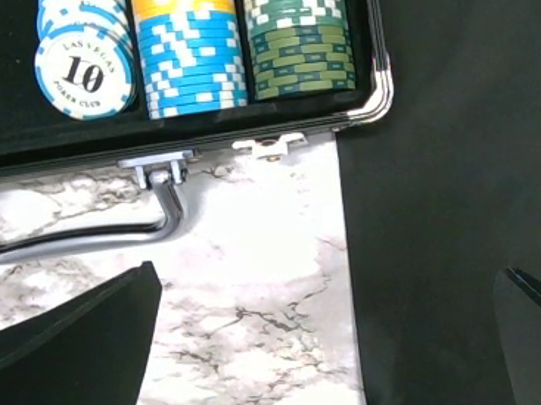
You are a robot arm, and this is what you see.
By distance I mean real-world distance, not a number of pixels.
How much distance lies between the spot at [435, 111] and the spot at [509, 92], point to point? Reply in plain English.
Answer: Best guess: 3.4 cm.
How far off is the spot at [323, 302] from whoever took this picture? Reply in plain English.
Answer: Its depth is about 26.3 cm.
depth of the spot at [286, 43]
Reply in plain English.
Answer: Approximately 21.4 cm.
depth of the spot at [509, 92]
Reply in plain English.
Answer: The camera is 24.4 cm from the spot at [509, 92].
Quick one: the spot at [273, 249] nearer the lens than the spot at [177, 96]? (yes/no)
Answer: no
